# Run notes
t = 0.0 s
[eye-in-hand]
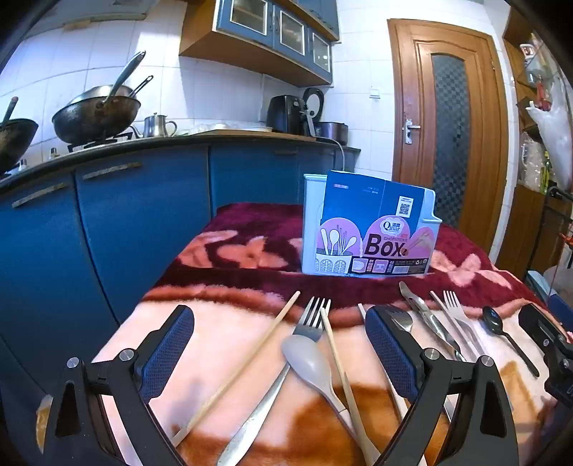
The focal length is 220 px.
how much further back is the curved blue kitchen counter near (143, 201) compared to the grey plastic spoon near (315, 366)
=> 12.5 inches
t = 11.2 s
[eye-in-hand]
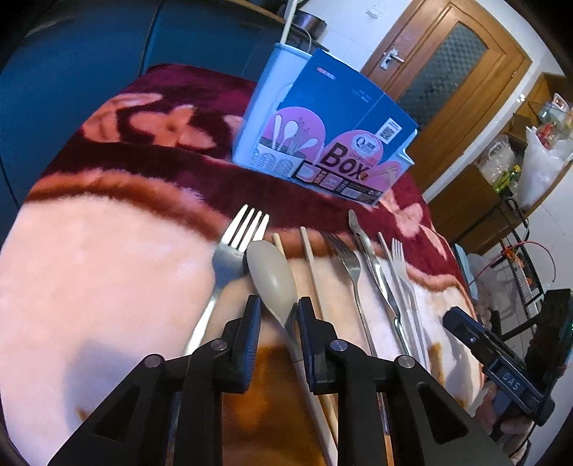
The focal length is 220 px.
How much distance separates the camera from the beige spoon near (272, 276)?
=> 4.9 inches
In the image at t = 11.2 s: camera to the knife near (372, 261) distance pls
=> 7.3 inches
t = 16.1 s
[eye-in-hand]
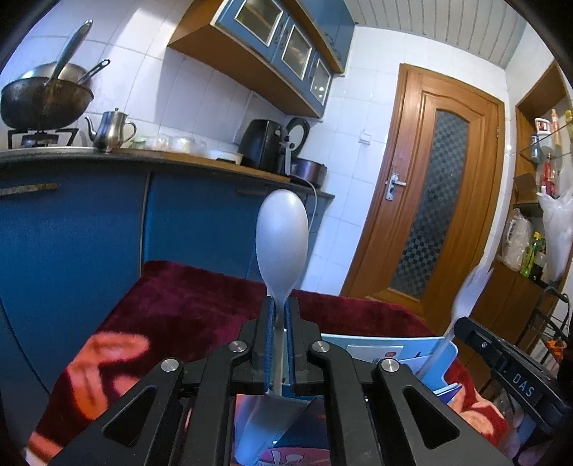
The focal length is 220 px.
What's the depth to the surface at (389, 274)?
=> 52.1 inches
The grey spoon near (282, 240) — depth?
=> 4.6 inches
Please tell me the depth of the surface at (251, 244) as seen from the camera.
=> 32.9 inches
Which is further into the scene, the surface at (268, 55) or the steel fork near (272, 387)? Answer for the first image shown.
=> the surface at (268, 55)
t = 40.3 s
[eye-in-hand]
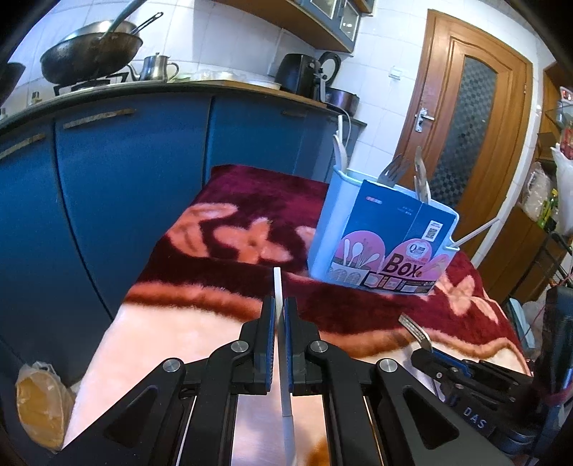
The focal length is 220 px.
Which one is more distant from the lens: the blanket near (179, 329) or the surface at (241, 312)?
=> the surface at (241, 312)
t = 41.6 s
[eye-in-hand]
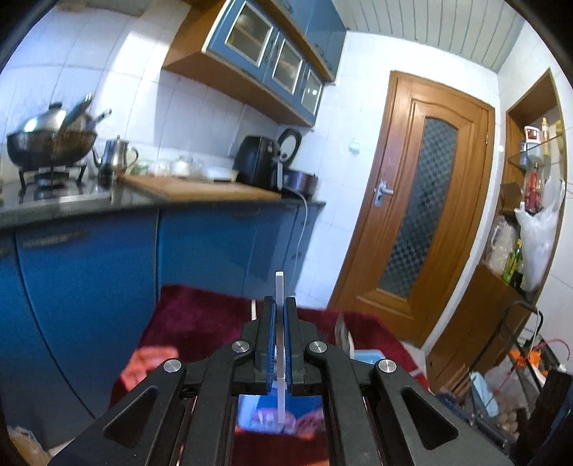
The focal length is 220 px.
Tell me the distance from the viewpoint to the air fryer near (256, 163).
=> 43.0 inches
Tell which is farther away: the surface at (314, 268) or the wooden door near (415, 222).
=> the surface at (314, 268)
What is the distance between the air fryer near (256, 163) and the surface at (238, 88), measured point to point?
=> 17.0 inches
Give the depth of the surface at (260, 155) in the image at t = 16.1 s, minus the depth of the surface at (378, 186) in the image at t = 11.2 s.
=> 30.3 inches
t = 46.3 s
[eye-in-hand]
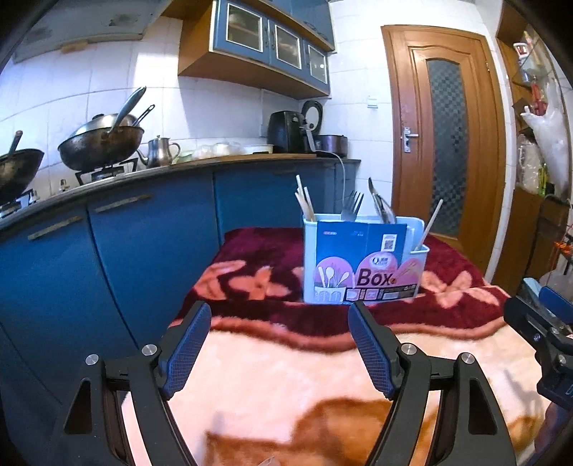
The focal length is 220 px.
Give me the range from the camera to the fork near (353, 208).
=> 12.6 inches
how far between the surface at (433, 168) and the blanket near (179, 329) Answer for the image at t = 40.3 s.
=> 61.8 inches
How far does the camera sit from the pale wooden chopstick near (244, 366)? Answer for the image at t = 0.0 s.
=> 5.6 inches
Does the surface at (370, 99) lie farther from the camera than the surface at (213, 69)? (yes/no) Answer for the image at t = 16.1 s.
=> yes
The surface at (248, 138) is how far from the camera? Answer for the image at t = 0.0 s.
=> 25.5 inches
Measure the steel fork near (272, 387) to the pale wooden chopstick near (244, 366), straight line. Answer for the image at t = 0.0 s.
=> 1.1 inches
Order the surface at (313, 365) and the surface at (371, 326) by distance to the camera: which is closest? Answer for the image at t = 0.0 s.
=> the surface at (371, 326)
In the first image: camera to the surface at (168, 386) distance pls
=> 4.6 inches
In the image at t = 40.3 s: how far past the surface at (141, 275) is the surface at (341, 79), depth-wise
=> 41.0 inches
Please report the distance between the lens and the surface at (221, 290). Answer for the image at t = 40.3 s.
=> 7.8 inches
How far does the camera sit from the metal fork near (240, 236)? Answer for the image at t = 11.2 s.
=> 5.6 inches
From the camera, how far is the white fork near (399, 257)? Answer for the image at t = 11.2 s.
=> 8.3 inches
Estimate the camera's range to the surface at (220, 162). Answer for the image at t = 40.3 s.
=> 23.0 inches
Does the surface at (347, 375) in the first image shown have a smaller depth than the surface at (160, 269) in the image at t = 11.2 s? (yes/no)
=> no
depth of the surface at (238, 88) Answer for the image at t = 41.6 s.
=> 36.5 inches
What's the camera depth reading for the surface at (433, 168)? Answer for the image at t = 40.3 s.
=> 44.9 inches
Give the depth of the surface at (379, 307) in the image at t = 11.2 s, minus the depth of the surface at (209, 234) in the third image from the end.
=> -4.2 inches
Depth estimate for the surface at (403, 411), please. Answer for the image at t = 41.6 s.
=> 1.7 inches
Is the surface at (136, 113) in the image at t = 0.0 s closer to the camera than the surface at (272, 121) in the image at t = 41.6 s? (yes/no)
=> yes
